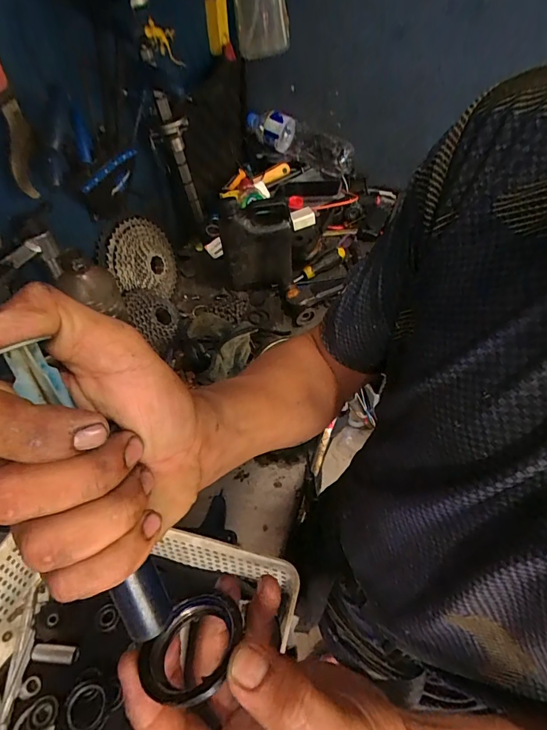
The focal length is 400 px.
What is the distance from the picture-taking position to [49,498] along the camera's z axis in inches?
5.52

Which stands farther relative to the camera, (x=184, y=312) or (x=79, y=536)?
(x=184, y=312)

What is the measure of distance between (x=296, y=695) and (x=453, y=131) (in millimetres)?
313

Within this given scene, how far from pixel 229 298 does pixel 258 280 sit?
0.225 feet

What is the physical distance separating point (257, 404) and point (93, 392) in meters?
0.13

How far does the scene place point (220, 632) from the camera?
0.21m

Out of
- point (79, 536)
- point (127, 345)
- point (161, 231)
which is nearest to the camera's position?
point (79, 536)

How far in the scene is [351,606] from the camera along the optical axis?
401 millimetres

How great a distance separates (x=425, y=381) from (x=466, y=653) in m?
0.21

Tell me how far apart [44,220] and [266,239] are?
353 mm

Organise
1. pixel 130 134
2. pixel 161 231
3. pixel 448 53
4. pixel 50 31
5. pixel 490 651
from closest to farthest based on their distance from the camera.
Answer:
pixel 490 651, pixel 50 31, pixel 130 134, pixel 161 231, pixel 448 53

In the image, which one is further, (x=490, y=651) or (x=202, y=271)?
(x=202, y=271)

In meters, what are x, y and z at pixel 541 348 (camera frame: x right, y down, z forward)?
(0.128, -0.008, 0.190)

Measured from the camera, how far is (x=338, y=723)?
0.17m

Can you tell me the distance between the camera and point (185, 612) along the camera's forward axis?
0.20m

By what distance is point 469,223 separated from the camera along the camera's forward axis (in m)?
0.23

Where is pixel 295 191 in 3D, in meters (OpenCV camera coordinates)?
(0.051, -0.406, 0.928)

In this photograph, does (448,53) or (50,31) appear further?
(448,53)

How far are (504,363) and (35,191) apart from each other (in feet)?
1.86

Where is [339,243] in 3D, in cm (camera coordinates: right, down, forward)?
(15.3, -28.3, 92.3)

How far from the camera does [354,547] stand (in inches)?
14.48

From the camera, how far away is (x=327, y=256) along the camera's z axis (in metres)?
0.86

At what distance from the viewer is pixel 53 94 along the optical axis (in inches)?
21.30
